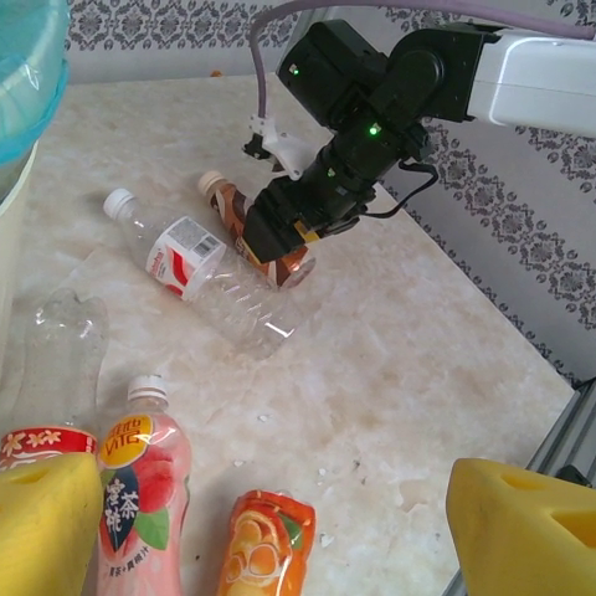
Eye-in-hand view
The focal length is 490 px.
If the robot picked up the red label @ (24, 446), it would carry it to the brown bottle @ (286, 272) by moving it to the right in the frame.
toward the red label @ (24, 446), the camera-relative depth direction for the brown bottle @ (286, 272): closer
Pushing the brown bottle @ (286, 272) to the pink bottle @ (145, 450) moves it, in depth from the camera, closer
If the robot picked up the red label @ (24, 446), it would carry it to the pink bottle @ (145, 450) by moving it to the right in the frame.
